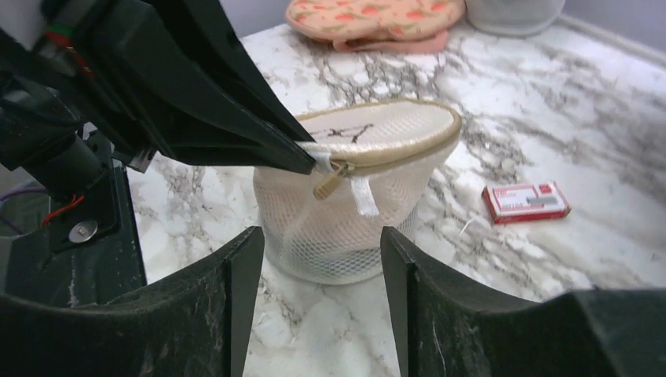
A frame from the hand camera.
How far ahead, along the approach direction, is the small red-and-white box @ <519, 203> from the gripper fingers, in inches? 4.6 in
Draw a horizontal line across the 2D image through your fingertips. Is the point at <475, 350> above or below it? below
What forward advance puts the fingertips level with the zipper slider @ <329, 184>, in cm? 4.1 cm
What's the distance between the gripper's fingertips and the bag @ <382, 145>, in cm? 6.9 cm
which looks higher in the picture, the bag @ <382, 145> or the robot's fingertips the bag @ <382, 145>
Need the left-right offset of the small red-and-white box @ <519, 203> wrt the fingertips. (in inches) 7.4 in right
